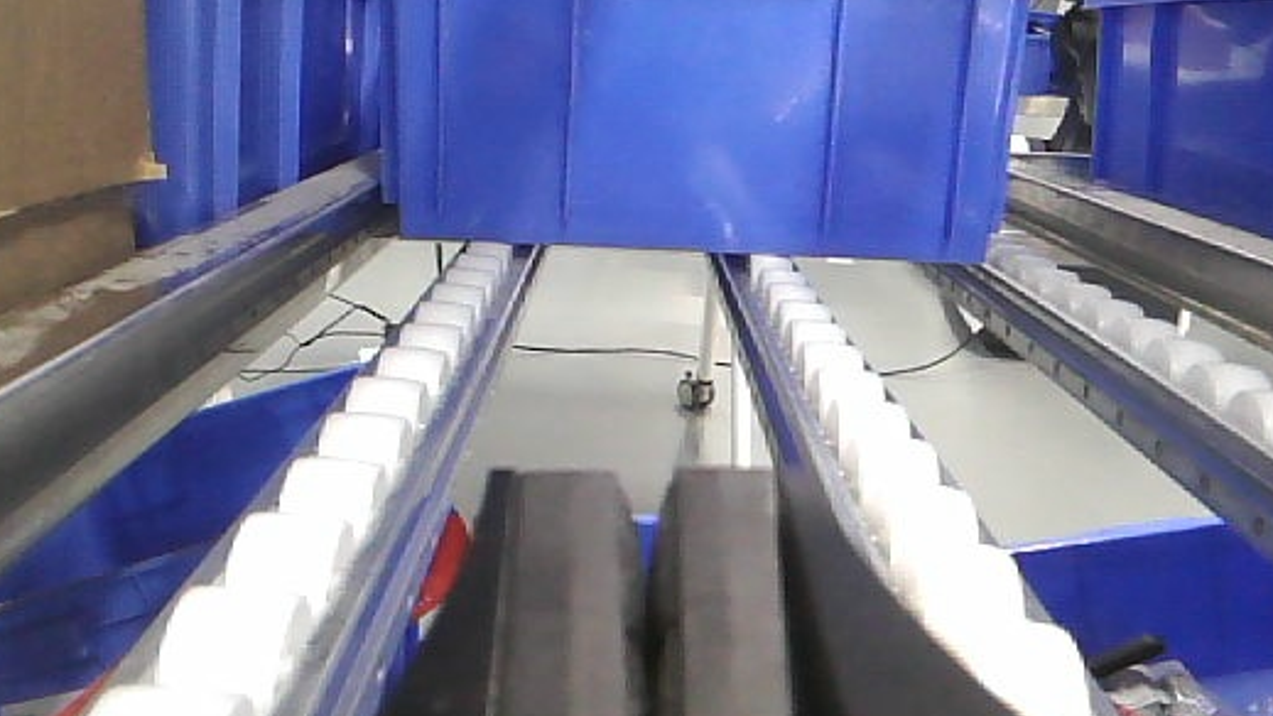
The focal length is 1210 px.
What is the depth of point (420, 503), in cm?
35.3
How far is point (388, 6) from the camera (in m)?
0.619
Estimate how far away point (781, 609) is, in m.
0.090
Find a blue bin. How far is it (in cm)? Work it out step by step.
Location: (707, 79)
Opposite edges: (393, 67), (1010, 97)
Size in pixels = √((1010 − 393)² + (97 − 67)²) = 618 px
Actual size ≈ 31.4 cm
Distance from the camera = focal length × actual size / size in pixels = 1210 × 31.4 / 618 = 61.5 cm
